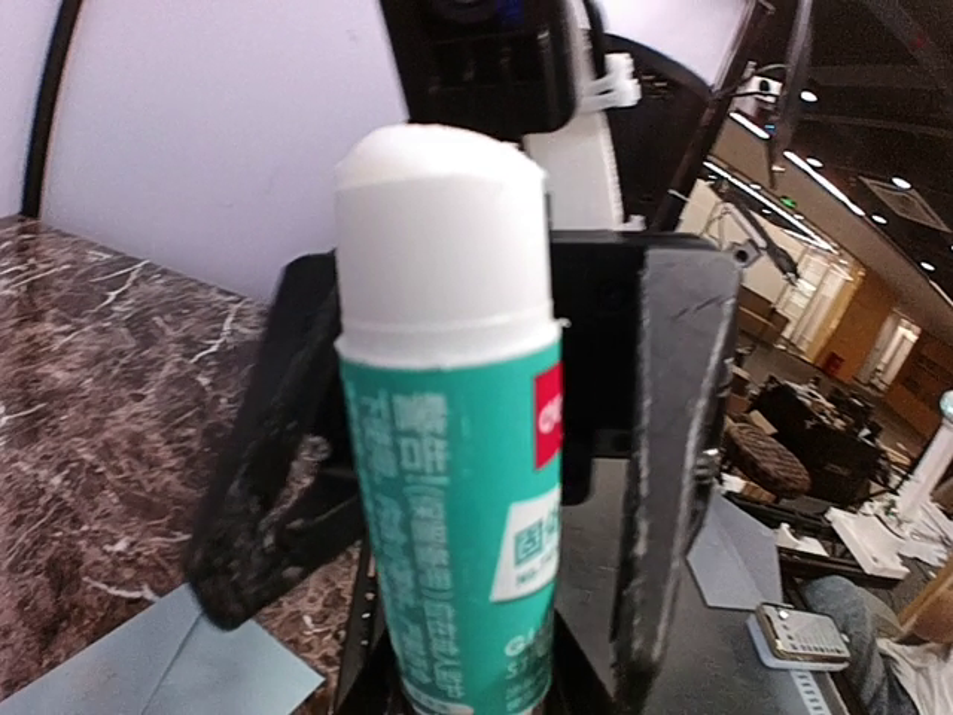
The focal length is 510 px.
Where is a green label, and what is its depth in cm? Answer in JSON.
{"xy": [454, 446], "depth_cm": 4.6}
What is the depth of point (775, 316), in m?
4.015
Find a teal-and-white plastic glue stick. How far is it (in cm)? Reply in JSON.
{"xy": [448, 346], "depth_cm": 4.4}
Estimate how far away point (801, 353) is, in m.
3.931
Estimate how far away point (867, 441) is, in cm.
273.9
